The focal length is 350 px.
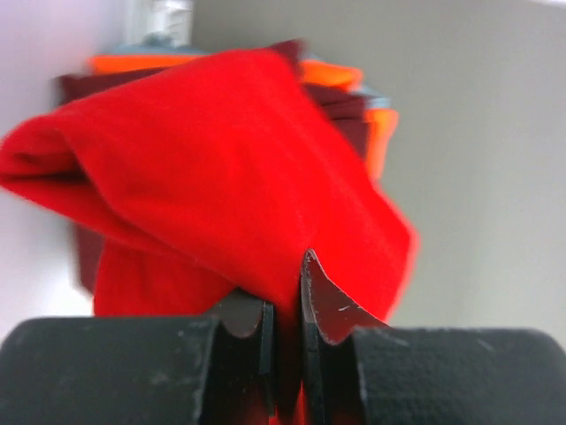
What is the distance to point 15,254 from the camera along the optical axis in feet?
0.710

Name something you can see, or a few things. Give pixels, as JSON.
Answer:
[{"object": "red t-shirt", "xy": [222, 159]}]

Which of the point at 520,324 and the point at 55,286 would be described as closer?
the point at 520,324

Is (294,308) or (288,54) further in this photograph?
(288,54)

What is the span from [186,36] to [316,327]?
0.338 metres

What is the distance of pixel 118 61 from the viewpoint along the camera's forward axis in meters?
0.262

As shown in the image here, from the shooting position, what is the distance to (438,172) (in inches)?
14.56

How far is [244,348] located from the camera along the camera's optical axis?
54mm

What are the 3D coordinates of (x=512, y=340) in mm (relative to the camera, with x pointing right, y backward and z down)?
(21, -32, 12)

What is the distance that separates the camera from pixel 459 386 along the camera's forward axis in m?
0.030

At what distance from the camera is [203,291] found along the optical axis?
10.3 cm

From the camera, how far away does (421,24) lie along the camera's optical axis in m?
0.349

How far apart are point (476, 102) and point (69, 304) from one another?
1.426 feet

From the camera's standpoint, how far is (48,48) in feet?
0.732

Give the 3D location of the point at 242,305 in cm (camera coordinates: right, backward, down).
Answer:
(-1.1, -8.7, 2.3)

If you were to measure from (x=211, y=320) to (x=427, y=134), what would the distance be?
14.65 inches

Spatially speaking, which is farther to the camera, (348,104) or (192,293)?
(348,104)

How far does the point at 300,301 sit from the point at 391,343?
0.066m
